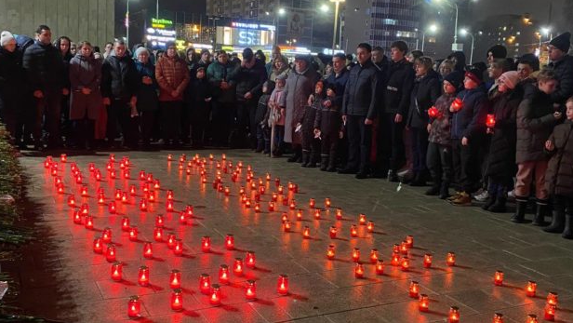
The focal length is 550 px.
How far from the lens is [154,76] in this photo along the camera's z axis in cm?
1121

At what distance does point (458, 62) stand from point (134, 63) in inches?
243

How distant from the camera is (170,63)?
11234 millimetres

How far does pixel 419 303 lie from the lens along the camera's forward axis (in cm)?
405

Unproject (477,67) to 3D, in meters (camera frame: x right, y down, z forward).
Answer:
(2.70, -1.33, 7.80)

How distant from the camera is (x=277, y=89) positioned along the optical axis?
10.6 meters

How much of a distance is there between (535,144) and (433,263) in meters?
2.52

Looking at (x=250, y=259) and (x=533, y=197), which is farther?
(x=533, y=197)

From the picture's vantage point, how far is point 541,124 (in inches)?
255

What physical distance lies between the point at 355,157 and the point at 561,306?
5.65 m

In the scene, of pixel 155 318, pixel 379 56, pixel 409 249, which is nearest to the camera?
pixel 155 318

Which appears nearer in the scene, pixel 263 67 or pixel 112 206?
pixel 112 206

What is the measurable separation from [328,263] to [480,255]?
1562 mm

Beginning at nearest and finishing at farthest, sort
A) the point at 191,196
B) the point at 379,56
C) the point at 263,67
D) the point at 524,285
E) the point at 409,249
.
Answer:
the point at 524,285
the point at 409,249
the point at 191,196
the point at 379,56
the point at 263,67

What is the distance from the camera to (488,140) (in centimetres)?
755

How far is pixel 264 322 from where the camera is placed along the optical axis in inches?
143

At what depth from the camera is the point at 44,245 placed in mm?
4951

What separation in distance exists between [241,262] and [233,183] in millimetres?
3538

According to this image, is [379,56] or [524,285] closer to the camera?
[524,285]

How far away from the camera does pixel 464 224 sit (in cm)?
647

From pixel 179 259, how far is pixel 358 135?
208 inches

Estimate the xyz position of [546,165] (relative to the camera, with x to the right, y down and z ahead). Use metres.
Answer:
(3.11, 0.04, 6.63)

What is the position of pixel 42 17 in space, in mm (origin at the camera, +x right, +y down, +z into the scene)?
(-6682, -3947, 15116)
